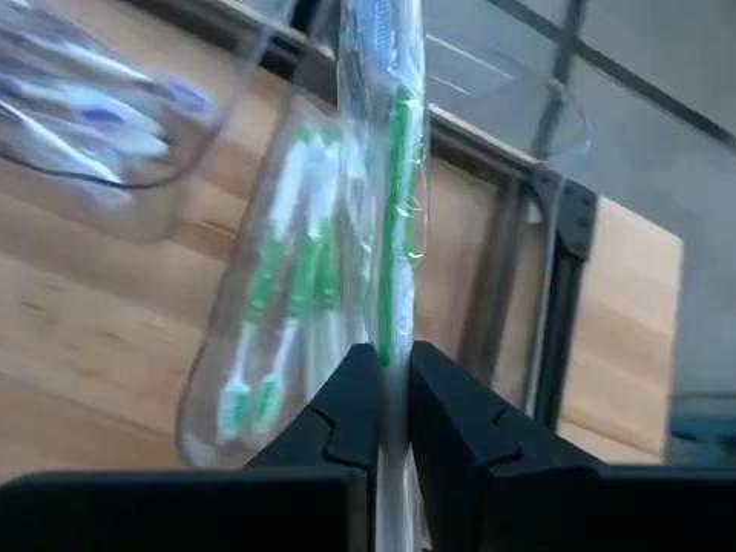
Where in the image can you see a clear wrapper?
(390, 215)

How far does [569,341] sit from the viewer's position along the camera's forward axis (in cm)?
35.2

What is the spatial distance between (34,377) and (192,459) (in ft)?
0.30

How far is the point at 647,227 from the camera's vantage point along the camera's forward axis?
1.363 feet

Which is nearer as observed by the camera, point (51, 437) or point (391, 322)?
point (391, 322)

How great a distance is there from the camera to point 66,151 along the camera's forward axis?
10.21 inches

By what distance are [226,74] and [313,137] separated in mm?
72

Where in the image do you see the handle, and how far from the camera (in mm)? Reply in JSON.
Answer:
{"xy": [385, 341], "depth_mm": 102}

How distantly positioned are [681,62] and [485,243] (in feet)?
7.02

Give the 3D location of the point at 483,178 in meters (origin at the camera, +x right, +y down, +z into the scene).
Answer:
(0.086, -0.073, 0.375)

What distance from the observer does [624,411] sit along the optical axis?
362 millimetres

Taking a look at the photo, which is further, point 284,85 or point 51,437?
point 284,85

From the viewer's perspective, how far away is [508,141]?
368mm

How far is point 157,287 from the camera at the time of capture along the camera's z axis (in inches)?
11.16

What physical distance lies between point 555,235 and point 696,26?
2.32 meters

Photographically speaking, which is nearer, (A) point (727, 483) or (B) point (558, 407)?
(A) point (727, 483)

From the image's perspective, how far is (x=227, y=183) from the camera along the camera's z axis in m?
0.31

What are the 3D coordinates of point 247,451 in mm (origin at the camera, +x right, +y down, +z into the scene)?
(-68, 98, 276)

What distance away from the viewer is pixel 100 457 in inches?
9.95
